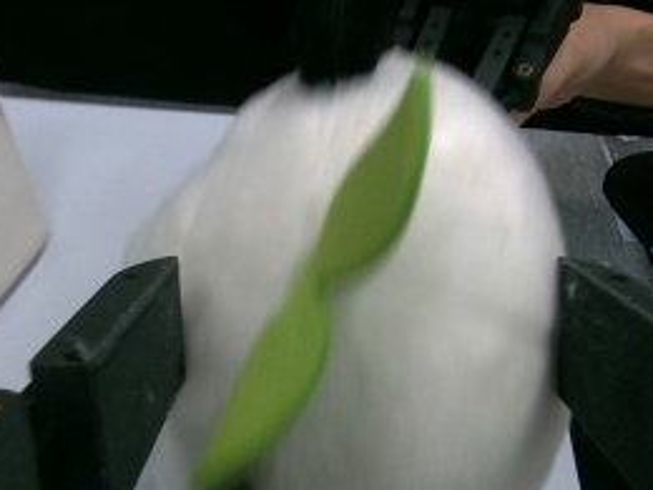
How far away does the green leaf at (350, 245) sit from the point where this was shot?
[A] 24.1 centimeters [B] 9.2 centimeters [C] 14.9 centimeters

B

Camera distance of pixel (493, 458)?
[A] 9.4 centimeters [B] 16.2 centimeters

A

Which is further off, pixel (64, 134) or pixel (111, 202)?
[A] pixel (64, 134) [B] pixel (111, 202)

A

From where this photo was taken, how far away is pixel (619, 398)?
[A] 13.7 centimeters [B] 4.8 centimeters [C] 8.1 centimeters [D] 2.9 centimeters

C

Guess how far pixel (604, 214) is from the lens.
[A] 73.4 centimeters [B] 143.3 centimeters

B

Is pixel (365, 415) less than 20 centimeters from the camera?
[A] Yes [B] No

A

